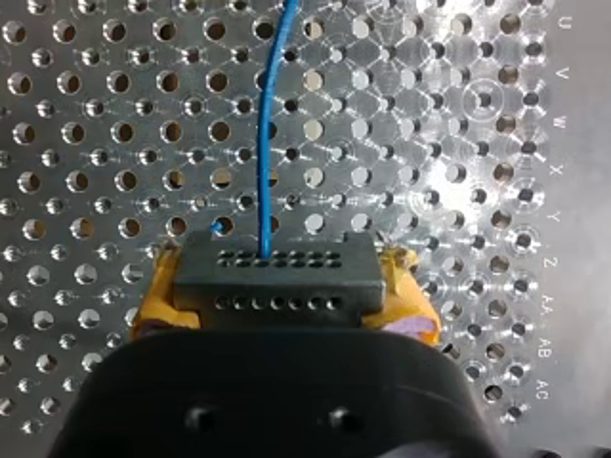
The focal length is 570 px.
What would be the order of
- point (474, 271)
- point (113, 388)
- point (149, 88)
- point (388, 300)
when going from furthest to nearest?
point (474, 271) → point (149, 88) → point (388, 300) → point (113, 388)

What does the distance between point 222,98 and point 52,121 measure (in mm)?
71

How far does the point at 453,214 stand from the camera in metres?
0.25

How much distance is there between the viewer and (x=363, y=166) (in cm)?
24.6

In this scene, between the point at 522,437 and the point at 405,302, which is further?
the point at 522,437

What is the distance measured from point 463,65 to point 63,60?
0.538ft

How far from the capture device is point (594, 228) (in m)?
0.26

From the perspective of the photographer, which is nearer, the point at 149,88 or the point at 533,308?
the point at 149,88

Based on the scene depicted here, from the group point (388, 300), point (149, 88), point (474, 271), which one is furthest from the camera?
point (474, 271)

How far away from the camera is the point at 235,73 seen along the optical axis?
0.774 ft

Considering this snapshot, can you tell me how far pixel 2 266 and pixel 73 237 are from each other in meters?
0.03

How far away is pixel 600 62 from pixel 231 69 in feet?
0.50

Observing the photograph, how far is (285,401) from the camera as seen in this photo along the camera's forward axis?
75mm

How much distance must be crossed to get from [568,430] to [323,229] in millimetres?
150

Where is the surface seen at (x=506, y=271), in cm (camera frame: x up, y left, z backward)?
(-1.9, -8.9, -25.9)

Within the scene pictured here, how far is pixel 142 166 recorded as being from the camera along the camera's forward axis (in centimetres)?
23.9

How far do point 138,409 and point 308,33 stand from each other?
7.64 inches

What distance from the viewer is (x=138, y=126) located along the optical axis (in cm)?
23.6

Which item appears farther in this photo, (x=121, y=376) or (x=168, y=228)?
(x=168, y=228)

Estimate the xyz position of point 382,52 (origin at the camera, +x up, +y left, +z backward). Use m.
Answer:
(0.073, -0.032, -0.241)

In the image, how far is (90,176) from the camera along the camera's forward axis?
23.8 cm

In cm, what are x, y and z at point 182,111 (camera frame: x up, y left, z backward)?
(4.9, 5.1, -23.7)

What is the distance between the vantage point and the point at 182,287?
4.52 inches
